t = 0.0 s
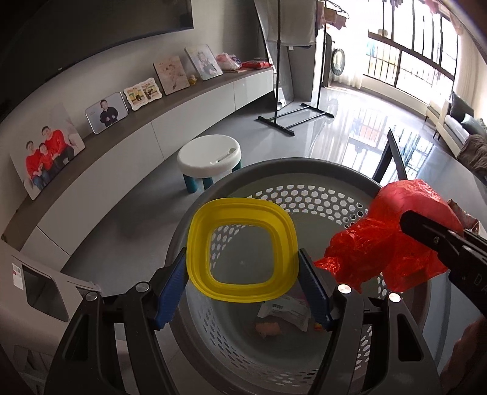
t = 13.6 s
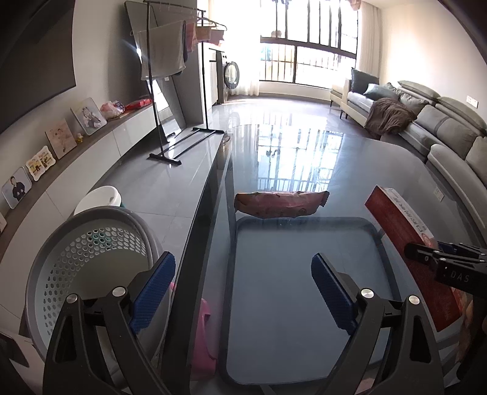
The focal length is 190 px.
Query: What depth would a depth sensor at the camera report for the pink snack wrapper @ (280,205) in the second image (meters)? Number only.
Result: 0.235
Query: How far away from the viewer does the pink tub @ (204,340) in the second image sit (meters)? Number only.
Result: 0.140
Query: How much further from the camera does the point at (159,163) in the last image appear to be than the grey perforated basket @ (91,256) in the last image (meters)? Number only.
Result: 0.980
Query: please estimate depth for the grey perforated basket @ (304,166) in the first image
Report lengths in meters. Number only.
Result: 0.224
